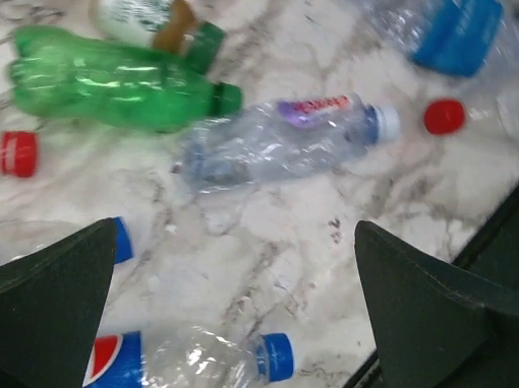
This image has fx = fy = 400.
Input: Trimming a strip off just one side edge, which side, left or right, would you crop to cut out the blue cap at (x=276, y=349) but keep the green bottle at (x=65, y=75)?
Output: right
Input: To stop the blue cap at (x=276, y=349) from being pushed sideways into the green bottle at (x=65, y=75), which side of the blue cap at (x=276, y=349) should a stopper go on, right or left, as the camera sees it?
Output: left
Input: If something struck the blue-capped bottle at (x=437, y=16) on its right as seen in the photo, would the blue-capped bottle at (x=437, y=16) move toward the middle or the edge of the frame?
Output: the middle
Input: Measuring distance in pixels from the image's bottom edge, which of the green bottle at (x=65, y=75) or the blue-capped bottle at (x=437, y=16) is closer?
Output: the green bottle
